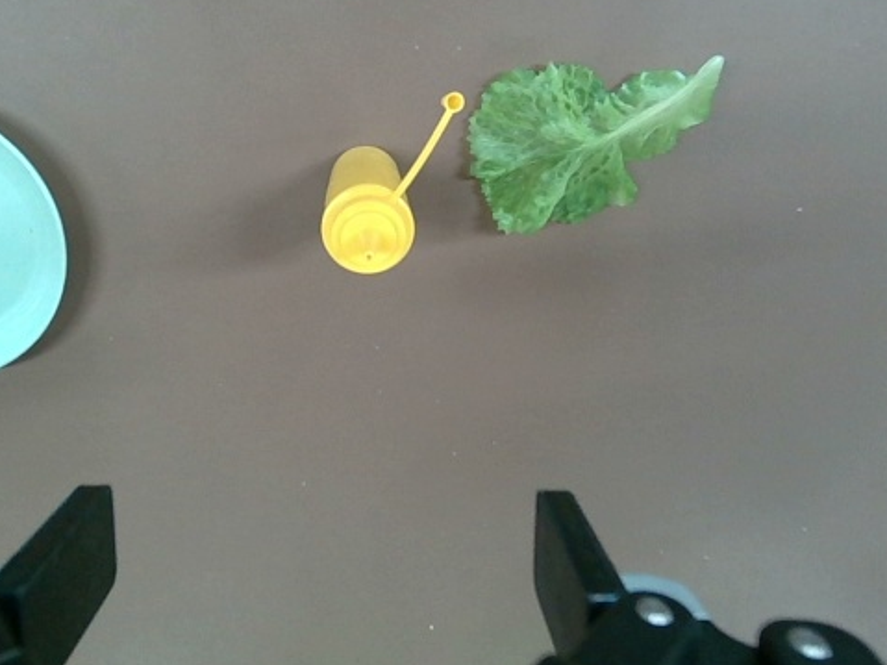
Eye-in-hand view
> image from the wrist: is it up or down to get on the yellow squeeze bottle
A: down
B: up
B: up
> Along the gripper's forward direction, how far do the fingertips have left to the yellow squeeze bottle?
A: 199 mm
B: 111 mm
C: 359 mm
A: 199 mm
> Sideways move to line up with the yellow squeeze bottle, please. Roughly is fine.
right by 7 mm
